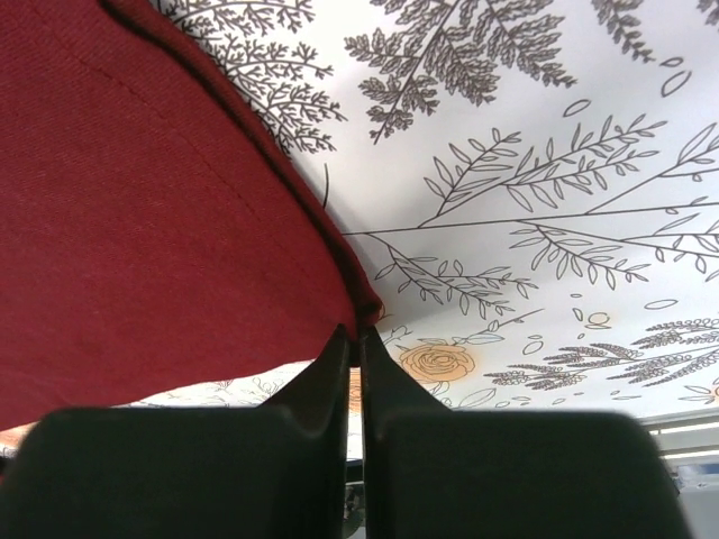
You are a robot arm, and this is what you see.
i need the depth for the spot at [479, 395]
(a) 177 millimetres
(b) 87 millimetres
(a)
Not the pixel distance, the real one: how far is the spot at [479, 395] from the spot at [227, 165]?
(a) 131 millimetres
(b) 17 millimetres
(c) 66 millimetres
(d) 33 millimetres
(a)
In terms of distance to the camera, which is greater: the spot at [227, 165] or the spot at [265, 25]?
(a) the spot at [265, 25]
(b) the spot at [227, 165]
(b)
